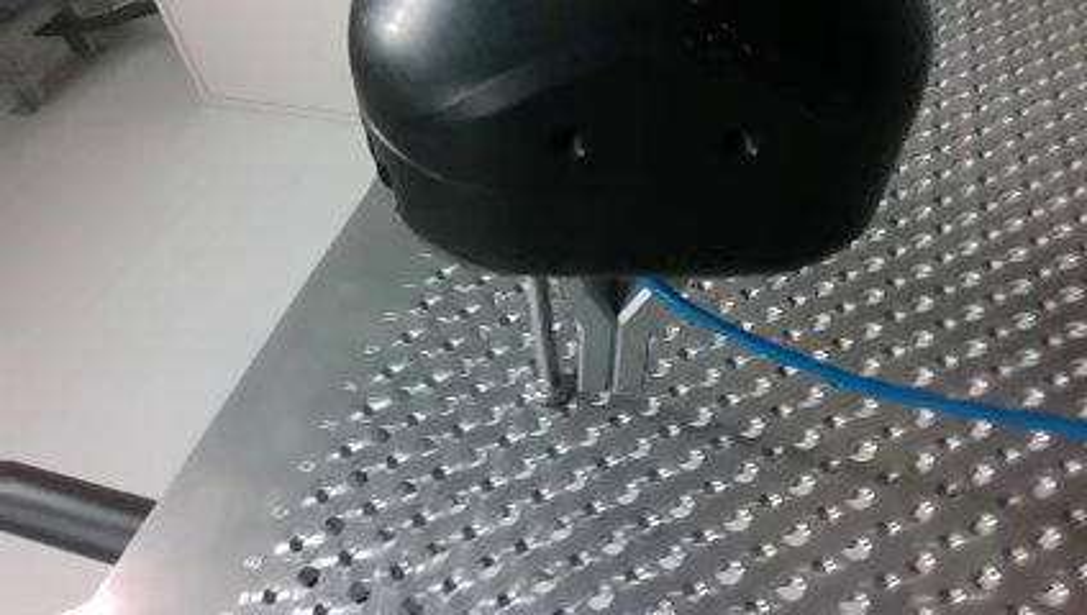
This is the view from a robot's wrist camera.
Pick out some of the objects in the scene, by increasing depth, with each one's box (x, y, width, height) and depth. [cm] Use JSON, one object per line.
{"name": "silver metal bolt", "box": [526, 277, 46, 128], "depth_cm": 31.6}
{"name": "black tube", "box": [0, 461, 154, 103], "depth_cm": 33.8}

